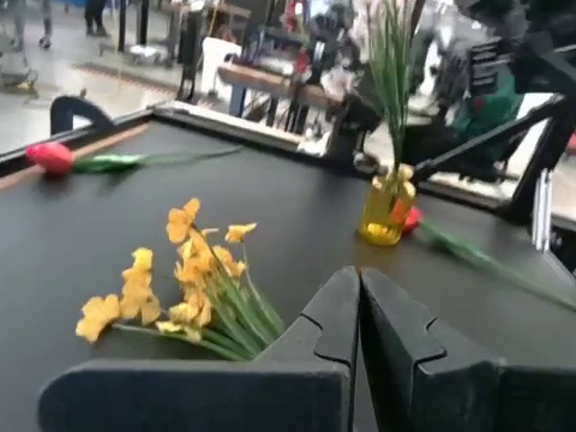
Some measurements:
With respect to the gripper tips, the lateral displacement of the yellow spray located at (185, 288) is 124 millimetres left.
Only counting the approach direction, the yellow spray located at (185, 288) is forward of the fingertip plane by 179 millimetres.
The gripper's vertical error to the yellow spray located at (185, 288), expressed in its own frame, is 105 millimetres down.
